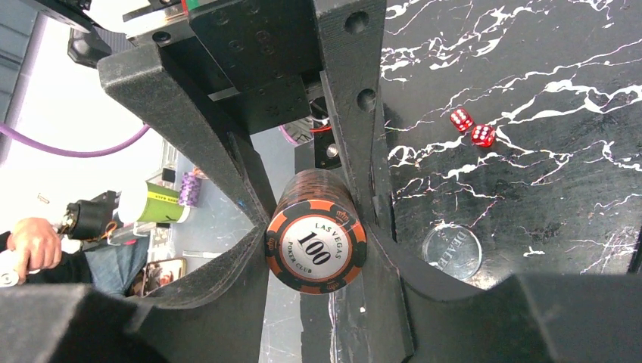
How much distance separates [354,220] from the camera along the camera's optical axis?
125mm

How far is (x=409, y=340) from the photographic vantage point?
0.221 ft

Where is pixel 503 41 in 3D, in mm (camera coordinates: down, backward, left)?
(-156, -353, -198)

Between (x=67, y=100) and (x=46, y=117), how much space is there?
0.183 meters

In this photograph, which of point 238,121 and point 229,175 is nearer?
point 229,175

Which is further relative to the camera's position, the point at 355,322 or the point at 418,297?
the point at 355,322

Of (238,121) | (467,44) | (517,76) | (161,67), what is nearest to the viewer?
(161,67)

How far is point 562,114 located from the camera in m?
0.303

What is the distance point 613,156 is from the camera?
27.3 centimetres

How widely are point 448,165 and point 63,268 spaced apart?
103.0cm

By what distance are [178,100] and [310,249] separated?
71 millimetres

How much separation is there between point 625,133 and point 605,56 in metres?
0.076

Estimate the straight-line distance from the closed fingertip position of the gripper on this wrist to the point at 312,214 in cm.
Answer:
2.6

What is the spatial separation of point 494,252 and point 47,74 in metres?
2.203

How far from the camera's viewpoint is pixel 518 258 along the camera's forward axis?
11.77 inches

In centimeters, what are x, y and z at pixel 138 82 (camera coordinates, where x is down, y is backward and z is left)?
(-3.2, -10.1, 5.7)

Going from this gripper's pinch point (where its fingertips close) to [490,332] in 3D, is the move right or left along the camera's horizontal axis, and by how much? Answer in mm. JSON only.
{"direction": "right", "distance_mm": 24}

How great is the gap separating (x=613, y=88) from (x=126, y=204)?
29.28 inches

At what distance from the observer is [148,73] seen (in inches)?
3.92

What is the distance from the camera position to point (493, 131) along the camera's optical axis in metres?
0.335

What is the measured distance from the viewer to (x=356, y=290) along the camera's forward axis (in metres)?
0.401

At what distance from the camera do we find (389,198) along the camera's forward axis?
1.302 feet

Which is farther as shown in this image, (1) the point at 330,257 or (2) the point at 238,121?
(2) the point at 238,121

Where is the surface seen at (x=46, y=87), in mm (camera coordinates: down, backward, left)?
(-493, -1639, 1389)

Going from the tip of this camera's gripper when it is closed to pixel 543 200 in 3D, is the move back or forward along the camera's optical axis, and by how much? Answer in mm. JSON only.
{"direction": "forward", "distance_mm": 148}

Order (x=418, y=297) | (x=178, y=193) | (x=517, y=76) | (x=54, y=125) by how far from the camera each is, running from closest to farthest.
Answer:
(x=418, y=297), (x=517, y=76), (x=178, y=193), (x=54, y=125)

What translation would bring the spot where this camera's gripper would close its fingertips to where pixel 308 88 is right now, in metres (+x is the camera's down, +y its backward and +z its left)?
(-0.068, -0.017, 0.005)
